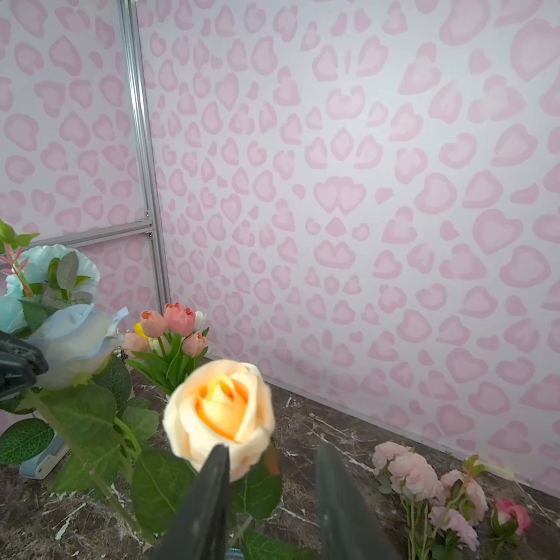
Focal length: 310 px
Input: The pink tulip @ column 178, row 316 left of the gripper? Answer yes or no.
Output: yes
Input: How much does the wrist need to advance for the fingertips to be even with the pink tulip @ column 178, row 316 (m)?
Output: around 0.353 m
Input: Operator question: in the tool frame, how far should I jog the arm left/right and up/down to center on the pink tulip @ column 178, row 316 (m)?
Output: left by 0.147 m, down by 0.177 m
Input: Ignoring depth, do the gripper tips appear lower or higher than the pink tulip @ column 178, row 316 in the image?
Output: lower
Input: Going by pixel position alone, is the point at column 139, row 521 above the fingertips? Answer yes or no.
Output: no
